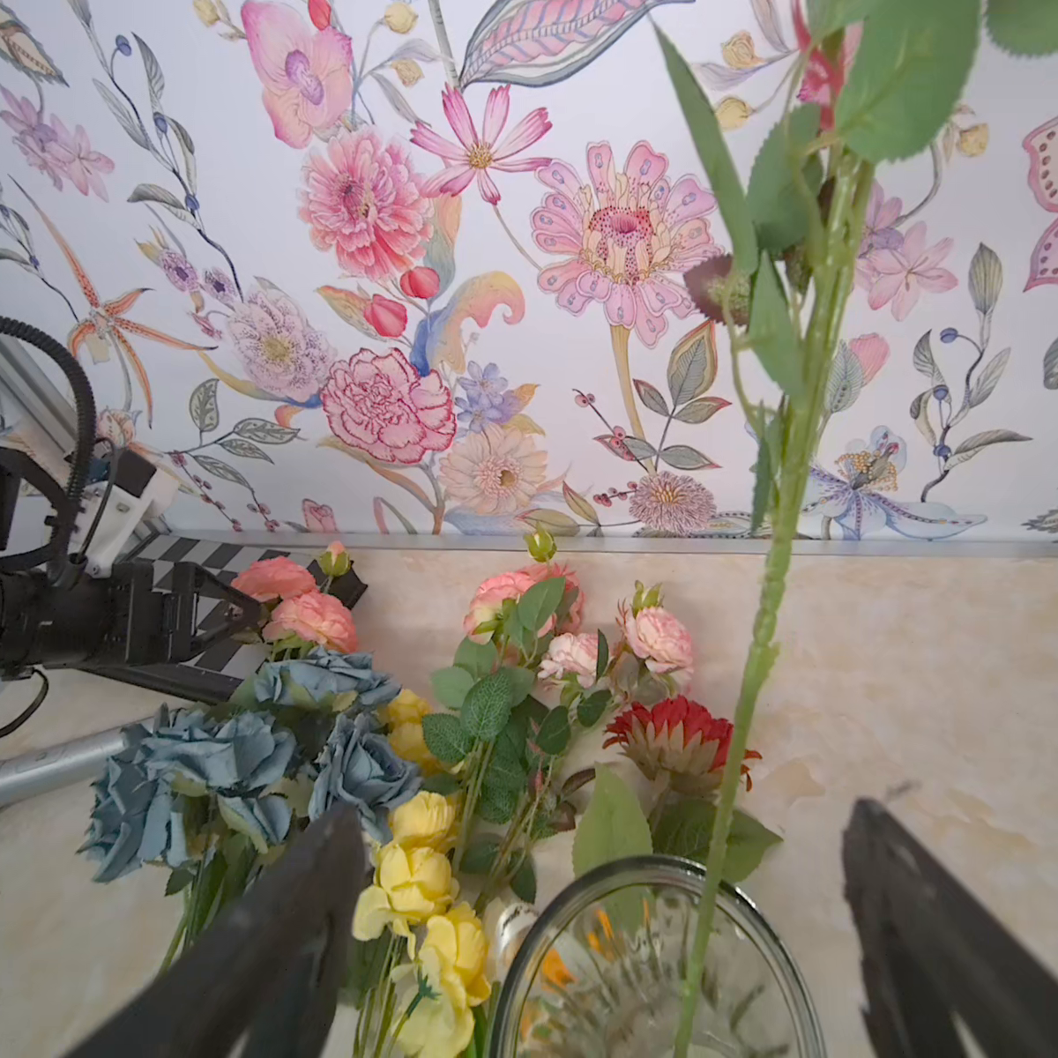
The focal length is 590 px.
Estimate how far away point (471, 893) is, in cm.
40.7
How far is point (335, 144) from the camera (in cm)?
46.4
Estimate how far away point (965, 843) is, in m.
0.38
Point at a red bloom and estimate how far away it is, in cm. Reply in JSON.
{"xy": [689, 751], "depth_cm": 39.3}
